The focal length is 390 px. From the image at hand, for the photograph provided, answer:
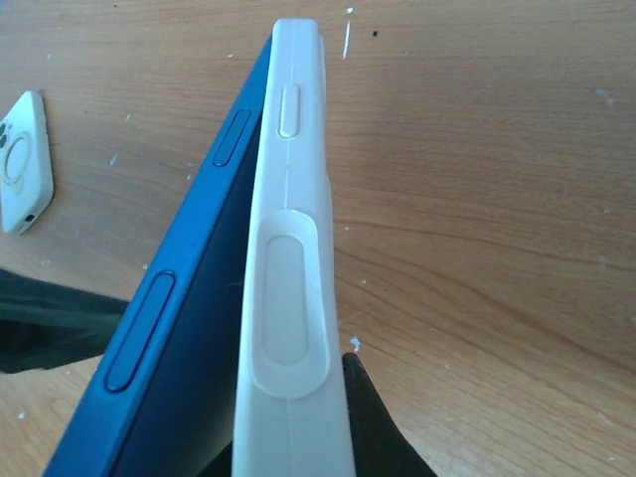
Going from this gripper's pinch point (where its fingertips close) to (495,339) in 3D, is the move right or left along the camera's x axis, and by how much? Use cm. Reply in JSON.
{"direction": "right", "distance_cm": 6.9}

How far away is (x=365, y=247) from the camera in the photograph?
18.9cm

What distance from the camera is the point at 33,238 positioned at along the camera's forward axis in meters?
0.366

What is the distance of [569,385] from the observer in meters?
0.138

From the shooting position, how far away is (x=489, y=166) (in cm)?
16.7

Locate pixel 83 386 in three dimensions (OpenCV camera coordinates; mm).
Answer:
(-171, 110, 282)

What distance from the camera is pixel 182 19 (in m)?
0.309

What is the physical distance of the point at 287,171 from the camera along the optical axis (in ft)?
0.213

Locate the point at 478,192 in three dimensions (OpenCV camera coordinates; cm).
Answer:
(6.9, -1.9, 16.7)

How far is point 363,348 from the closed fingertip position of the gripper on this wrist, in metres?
0.089

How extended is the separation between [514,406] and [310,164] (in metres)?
0.133

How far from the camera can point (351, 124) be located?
0.680 feet

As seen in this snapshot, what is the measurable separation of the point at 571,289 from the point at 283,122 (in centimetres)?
12.9

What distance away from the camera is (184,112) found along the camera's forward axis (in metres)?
0.283

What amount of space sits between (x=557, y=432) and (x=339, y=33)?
0.719 ft

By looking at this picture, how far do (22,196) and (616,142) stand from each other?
455mm

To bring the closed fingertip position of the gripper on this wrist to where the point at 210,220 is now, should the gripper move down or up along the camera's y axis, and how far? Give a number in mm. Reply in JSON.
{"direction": "up", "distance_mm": 35}

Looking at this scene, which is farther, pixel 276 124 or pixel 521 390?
pixel 521 390

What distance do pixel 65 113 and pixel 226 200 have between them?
0.408 metres

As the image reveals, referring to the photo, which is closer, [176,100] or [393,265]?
[393,265]

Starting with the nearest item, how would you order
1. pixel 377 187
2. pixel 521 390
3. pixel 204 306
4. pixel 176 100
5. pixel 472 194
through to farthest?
pixel 204 306
pixel 521 390
pixel 472 194
pixel 377 187
pixel 176 100

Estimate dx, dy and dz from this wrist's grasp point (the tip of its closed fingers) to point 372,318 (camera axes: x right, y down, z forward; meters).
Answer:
(0.024, 0.005, 0.085)

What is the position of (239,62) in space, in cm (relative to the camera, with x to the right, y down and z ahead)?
(-5.3, -11.8, 26.3)

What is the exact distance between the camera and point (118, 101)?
0.334m

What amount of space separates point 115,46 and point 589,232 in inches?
15.67

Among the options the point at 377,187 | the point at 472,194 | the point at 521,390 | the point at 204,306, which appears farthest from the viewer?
the point at 377,187
